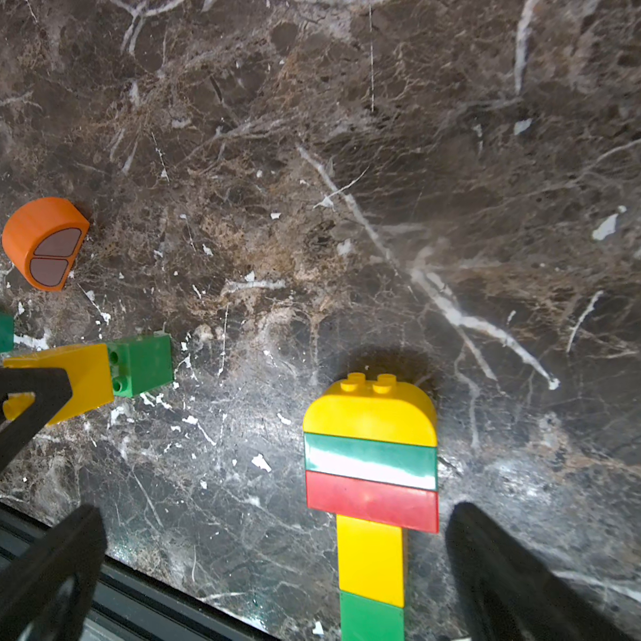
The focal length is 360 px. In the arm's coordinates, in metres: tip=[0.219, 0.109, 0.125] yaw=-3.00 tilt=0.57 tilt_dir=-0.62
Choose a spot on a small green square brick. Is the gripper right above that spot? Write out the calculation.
Small green square brick: pixel (371, 619)
Going straight down, the gripper lands at: (353, 417)
Offset right in the image ≈ 0.011 m
Offset up in the image ≈ -0.098 m
Image right, in the arm's axes = (cos(yaw), sin(yaw)) = (cos(-3.00), sin(-3.00)) = (-0.990, -0.141)
Image up, in the arm's axes = (-sin(yaw), cos(yaw)) = (0.141, -0.990)
Move = offset right · image right + offset up · image up = 0.011 · (-0.990, -0.141) + (-0.098) · (0.141, -0.990) = (-0.025, 0.095) m
Target = tip + move = (0.219, 0.109) + (-0.025, 0.095) = (0.194, 0.204) m
Distance to move = √((-0.025)² + 0.095²) = 0.098 m
Lined up (within 0.02 m)? 0.098 ≥ 0.02, so no
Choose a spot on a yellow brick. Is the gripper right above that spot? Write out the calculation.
Yellow brick: pixel (371, 544)
Going straight down, the gripper lands at: (353, 417)
Offset right in the image ≈ 0.010 m
Offset up in the image ≈ -0.059 m
Image right, in the arm's axes = (cos(yaw), sin(yaw)) = (cos(-3.00), sin(-3.00)) = (-0.990, -0.141)
Image up, in the arm's axes = (-sin(yaw), cos(yaw)) = (0.141, -0.990)
Move = offset right · image right + offset up · image up = 0.010 · (-0.990, -0.141) + (-0.059) · (0.141, -0.990) = (-0.018, 0.057) m
Target = tip + move = (0.219, 0.109) + (-0.018, 0.057) = (0.201, 0.166) m
Distance to move = √((-0.018)² + 0.057²) = 0.060 m
Lined up (within 0.02 m)? 0.060 ≥ 0.02, so no
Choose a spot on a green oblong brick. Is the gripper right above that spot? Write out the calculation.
Green oblong brick: pixel (396, 463)
Going straight down, the gripper lands at: (353, 417)
Offset right in the image ≈ 0.021 m
Offset up in the image ≈ -0.018 m
Image right, in the arm's axes = (cos(yaw), sin(yaw)) = (cos(-3.00), sin(-3.00)) = (-0.990, -0.141)
Image up, in the arm's axes = (-sin(yaw), cos(yaw)) = (0.141, -0.990)
Move = offset right · image right + offset up · image up = 0.021 · (-0.990, -0.141) + (-0.018) · (0.141, -0.990) = (-0.023, 0.015) m
Target = tip + move = (0.219, 0.109) + (-0.023, 0.015) = (0.196, 0.124) m
Distance to move = √((-0.023)² + 0.015²) = 0.027 m
Lined up (within 0.02 m)? 0.027 ≥ 0.02, so no
